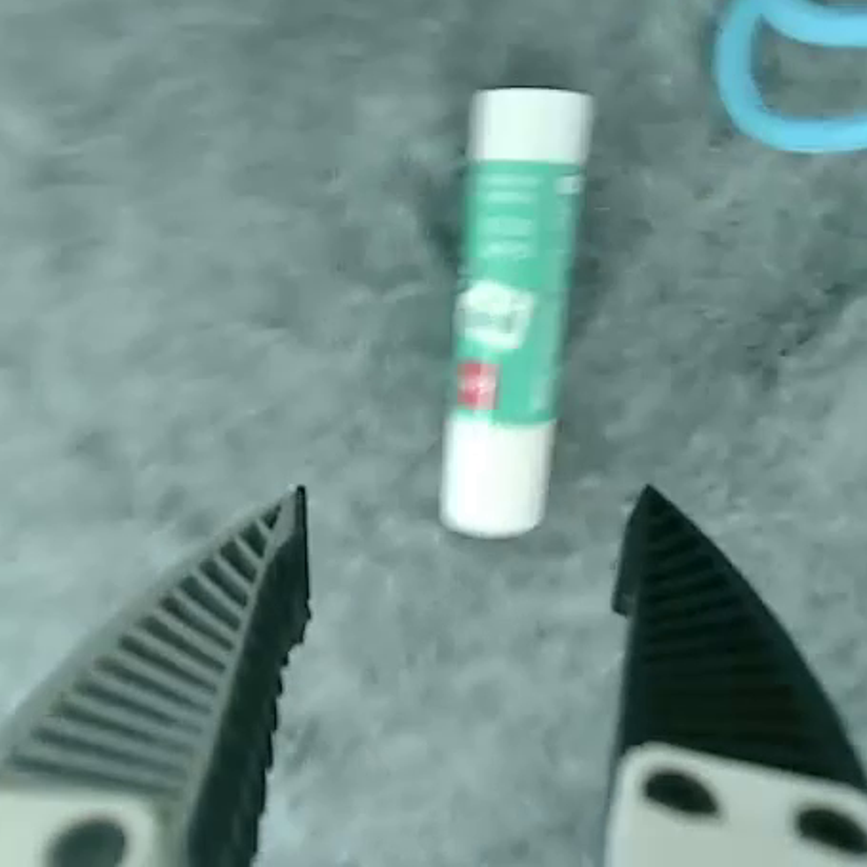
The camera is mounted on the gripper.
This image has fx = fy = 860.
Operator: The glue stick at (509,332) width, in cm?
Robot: about 2.1 cm
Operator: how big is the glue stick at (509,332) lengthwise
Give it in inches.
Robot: about 3.3 in
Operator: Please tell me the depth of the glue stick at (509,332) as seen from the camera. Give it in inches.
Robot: about 6.3 in
